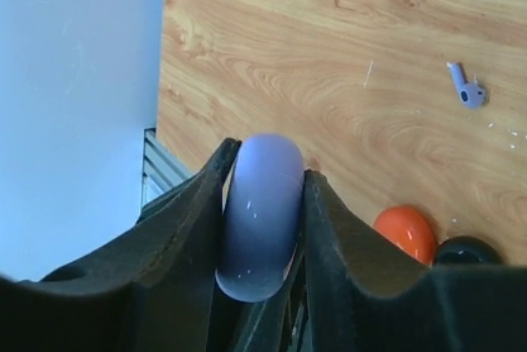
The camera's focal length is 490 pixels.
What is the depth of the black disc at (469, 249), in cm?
29.6
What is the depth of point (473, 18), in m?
0.302
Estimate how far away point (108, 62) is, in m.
0.685
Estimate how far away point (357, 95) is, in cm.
39.0
